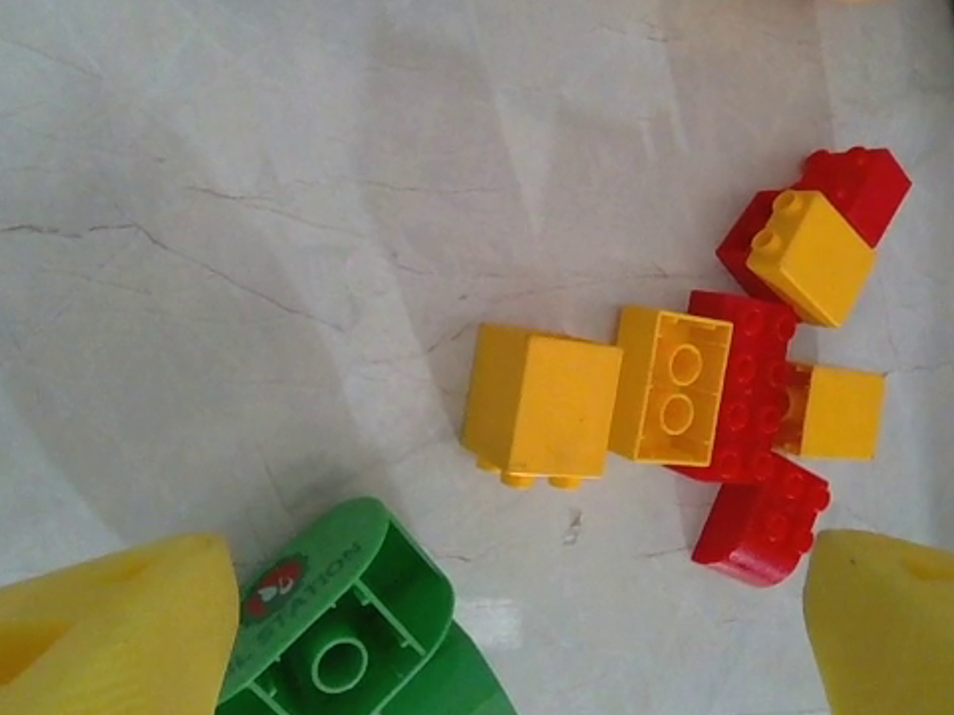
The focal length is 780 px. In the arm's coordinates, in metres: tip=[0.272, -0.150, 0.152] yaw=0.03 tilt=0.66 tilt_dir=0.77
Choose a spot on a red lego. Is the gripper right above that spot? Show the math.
Red lego: pixel (756, 535)
Going straight down, the gripper lands at: (266, 400)
Gap right in the picture ~ 0.161 m
Gap up in the picture ~ -0.060 m
Picture right, in the arm's axes = (cos(yaw), sin(yaw)) = (cos(0.03), sin(0.03)) = (1.000, 0.030)
Picture up, in the arm's axes = (-sin(yaw), cos(yaw)) = (-0.030, 1.000)
Move = gap right * picture right + gap up * picture up = 0.161 * (1.000, 0.030) + (-0.060) * (-0.030, 1.000) = (0.163, -0.055) m
Goal = tip + move = (0.272, -0.150) + (0.163, -0.055) = (0.435, -0.205) m
Distance to move = sqrt(0.163**2 + (-0.055)**2) = 0.172 m
Lined up (within 0.02 m)? 0.172 >= 0.02, so no
